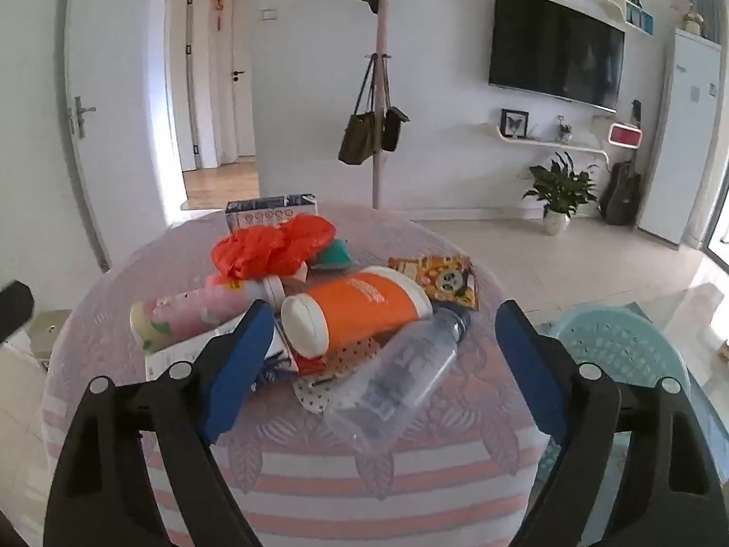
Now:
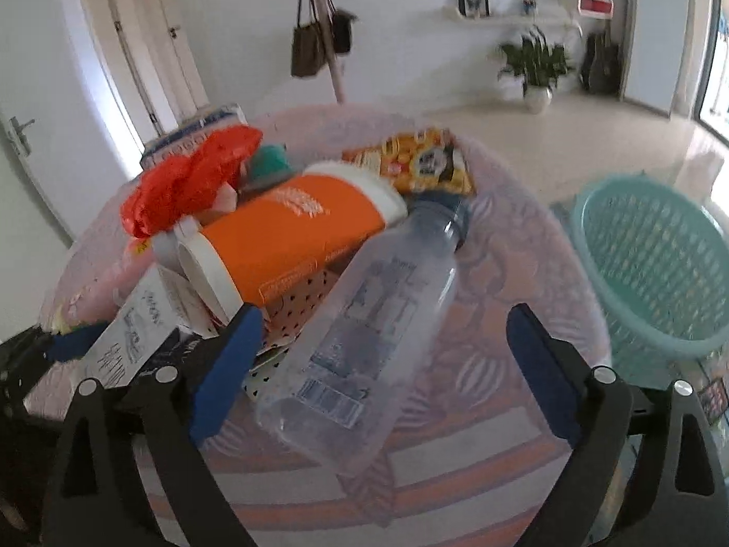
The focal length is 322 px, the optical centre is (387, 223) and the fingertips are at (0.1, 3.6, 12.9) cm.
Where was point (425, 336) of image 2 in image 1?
[429, 388]
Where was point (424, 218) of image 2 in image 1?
[442, 318]
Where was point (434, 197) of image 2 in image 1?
[450, 306]
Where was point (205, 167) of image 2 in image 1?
[299, 246]
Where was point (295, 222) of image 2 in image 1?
[367, 304]
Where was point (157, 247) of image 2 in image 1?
[248, 290]
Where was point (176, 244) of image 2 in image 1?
[265, 292]
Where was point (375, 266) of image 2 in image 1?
[411, 339]
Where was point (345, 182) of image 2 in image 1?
[398, 285]
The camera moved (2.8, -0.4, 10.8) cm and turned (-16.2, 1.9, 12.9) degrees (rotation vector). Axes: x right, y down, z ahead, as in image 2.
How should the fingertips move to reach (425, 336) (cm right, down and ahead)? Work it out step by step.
Same point in image 1: (429, 388)
Lens distortion: too large to triangulate
Estimated depth ~ 13.0 cm
Right of the camera ~ 1.6 cm
Down from the camera ~ 4.8 cm
From the fingertips = (right, down, depth) - fingertips = (1.6, 4.8, 13.0) - (0.1, 3.6, 12.9) = (1.5, 1.2, 0.1) cm
If I closed now, would that point be between the fingertips? maybe
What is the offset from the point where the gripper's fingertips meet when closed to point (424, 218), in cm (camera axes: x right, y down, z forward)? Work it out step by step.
Same point in image 1: (442, 318)
Lens distortion: too large to triangulate
Estimated depth ~ 17.7 cm
Right of the camera = (x - centre x) * depth / focal length = (424 - 387) * 17.7 / 322 = 2.0 cm
Down from the camera = (y - centre y) * depth / focal length = (218 - 223) * 17.7 / 322 = -0.3 cm
From the fingertips = (right, down, depth) - fingertips = (2.0, -0.3, 17.7) - (0.1, 3.6, 12.9) = (1.9, -3.9, 4.8) cm
If I closed now, would that point be between the fingertips? no
